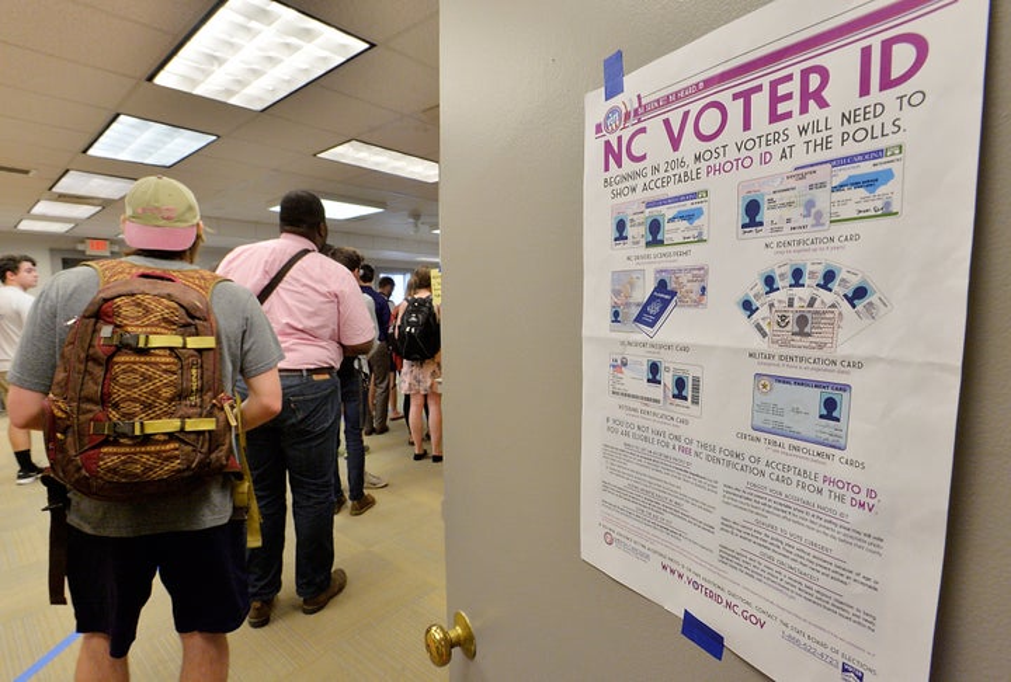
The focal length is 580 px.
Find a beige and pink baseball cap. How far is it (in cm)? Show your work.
Location: (160, 215)
Endpoints: (131, 190), (193, 242)
Span in pixels = sqrt((193 - 131)^2 + (242 - 190)^2) = 81 px
Real span ≈ 19.9 cm
Distance = focal length * real span / span in pixels = 580 * 19.9 / 81 = 142.5 cm
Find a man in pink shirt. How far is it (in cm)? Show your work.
Location: (306, 402)
Endpoints: (302, 191), (302, 608)
Span in pixels = 608 - 191 = 417 px
Real span ≈ 153.6 cm
Distance = focal length * real span / span in pixels = 580 * 153.6 / 417 = 213.6 cm
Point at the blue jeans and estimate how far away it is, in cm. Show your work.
Location: (306, 477)
Endpoints: (270, 598), (304, 376)
Span in pixels = sqrt((304 - 270)^2 + (598 - 376)^2) = 225 px
Real span ≈ 82.8 cm
Distance = focal length * real span / span in pixels = 580 * 82.8 / 225 = 213.4 cm
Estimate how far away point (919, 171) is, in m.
0.56
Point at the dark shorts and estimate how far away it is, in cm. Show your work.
Location: (180, 573)
Endpoints: (70, 587), (246, 574)
Span in pixels = sqrt((246 - 70)^2 + (587 - 574)^2) = 176 px
Real span ≈ 43.4 cm
Distance = focal length * real span / span in pixels = 580 * 43.4 / 176 = 143.0 cm
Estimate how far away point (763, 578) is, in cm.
66.5
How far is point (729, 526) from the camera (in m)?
0.69
